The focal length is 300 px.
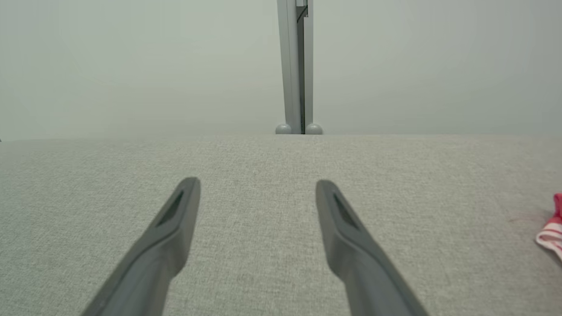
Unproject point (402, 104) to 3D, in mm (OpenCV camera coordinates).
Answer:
(253, -113, 637)

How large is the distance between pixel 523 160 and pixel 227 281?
31.8 cm

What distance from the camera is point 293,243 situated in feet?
0.719

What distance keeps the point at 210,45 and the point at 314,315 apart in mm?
594

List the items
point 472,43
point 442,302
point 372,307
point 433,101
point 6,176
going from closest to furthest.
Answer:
point 372,307, point 442,302, point 6,176, point 472,43, point 433,101

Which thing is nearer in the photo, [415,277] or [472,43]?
[415,277]

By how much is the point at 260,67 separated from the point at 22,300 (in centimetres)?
56.1

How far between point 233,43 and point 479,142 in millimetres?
481

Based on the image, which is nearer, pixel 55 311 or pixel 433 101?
pixel 55 311

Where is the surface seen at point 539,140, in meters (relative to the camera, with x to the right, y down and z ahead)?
(0.300, -0.020, 0.353)

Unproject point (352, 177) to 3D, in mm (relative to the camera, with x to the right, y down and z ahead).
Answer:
(69, 19, 293)

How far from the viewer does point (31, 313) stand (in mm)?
179

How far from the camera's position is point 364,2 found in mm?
552

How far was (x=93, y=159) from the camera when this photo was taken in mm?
371

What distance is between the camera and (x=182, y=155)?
358 millimetres

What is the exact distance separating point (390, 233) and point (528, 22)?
54.9 cm

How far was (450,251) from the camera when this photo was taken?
0.681 ft

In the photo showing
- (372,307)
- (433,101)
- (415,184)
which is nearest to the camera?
(372,307)

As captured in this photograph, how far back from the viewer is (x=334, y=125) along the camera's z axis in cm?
68.7

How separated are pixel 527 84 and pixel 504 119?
0.244 feet

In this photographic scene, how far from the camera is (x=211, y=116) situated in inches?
28.29

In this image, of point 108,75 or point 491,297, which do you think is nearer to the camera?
point 491,297

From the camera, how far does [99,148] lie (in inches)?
16.04
